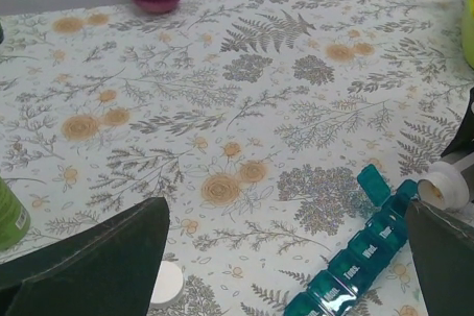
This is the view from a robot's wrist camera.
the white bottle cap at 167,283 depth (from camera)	35 centimetres.
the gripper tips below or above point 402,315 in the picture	Above.
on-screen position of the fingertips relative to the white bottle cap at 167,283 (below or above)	Above.
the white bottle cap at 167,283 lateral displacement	Left: 11 centimetres.
